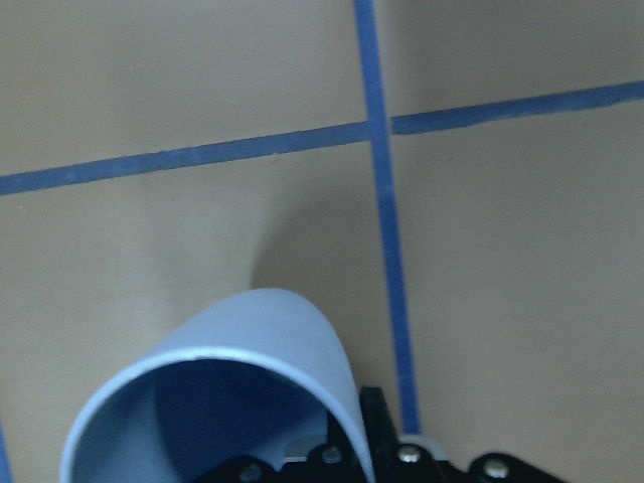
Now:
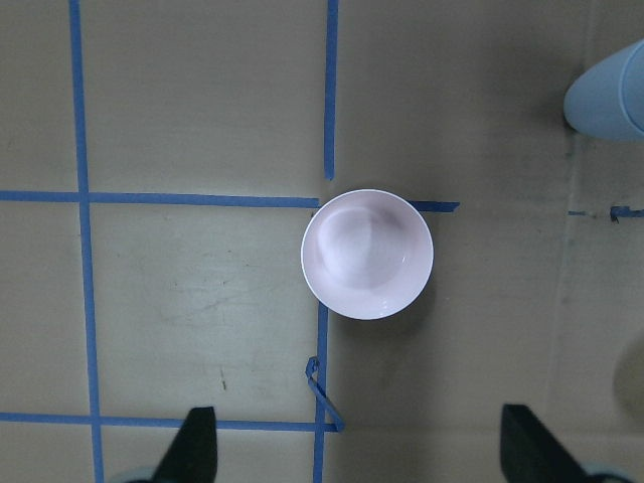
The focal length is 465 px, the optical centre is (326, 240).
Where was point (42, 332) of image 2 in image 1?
out of view
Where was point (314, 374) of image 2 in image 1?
out of view
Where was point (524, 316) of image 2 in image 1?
out of view
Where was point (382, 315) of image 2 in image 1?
out of view
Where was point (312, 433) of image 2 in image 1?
out of view
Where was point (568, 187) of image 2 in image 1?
out of view
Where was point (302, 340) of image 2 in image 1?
out of view
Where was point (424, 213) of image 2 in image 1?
out of view
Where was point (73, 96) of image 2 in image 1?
out of view
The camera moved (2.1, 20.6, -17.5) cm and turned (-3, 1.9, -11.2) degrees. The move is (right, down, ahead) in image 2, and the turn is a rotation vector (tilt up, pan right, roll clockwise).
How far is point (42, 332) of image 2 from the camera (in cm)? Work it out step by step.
Match in image 1: out of view, so can't triangulate
Depth by eye ≈ 48.1 cm
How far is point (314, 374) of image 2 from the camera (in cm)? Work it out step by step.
Match in image 1: out of view, so can't triangulate
Depth by eye ≈ 48.6 cm
